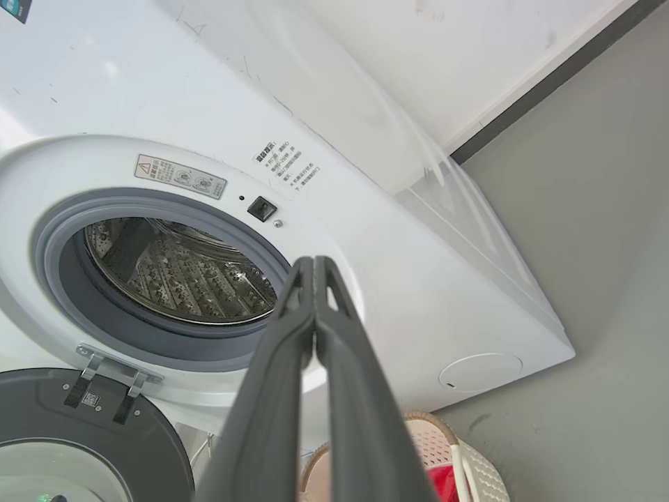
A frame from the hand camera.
Straight-line distance, the surface at (283,149) to the surface at (155,185)? Use a full sentence. -> The 3D distance between the surface at (283,149) and the surface at (155,185) comes to 14.0 cm.
Which is closer: the surface at (78,323), the surface at (155,185)? Use a full sentence. -> Of the surface at (78,323) and the surface at (155,185), the shallower in depth is the surface at (155,185).
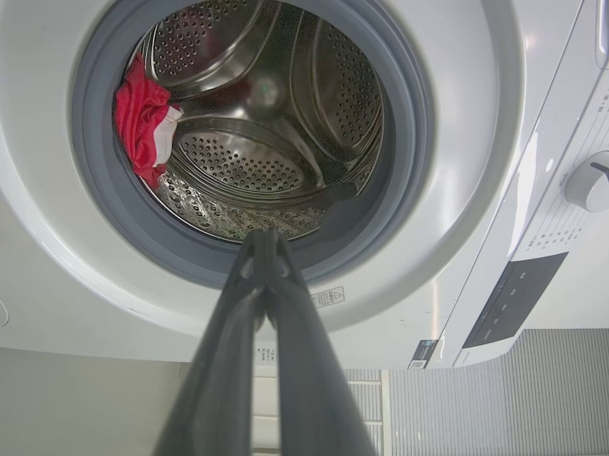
Straight-line distance, the surface at (370,194) to the surface at (259,147)? Use a full sentence. -> The 3D distance between the surface at (370,194) and the surface at (259,147) comes to 39.8 cm.
Which is closer: the surface at (77,121), the surface at (336,151)? Use a full sentence. -> Of the surface at (77,121) and the surface at (336,151), the shallower in depth is the surface at (77,121).
